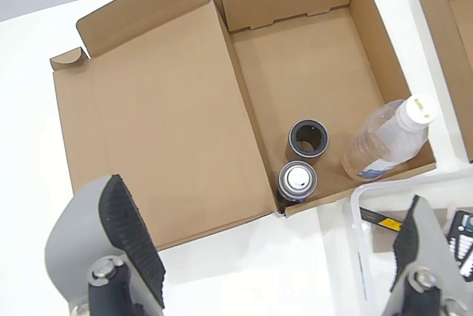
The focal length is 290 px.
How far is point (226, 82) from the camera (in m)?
0.38
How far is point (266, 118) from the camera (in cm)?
43.5
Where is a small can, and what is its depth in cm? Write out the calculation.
Location: (296, 185)
Endpoints: (296, 161), (296, 203)
Span in the image = 203 − 161 = 42 px
Physical span ≈ 4.8 cm
Distance = focal length × physical span / span in the image = 290 × 4.8 / 42 = 33.1 cm
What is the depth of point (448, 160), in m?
0.44
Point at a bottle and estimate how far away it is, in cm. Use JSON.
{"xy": [394, 133], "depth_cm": 27.7}
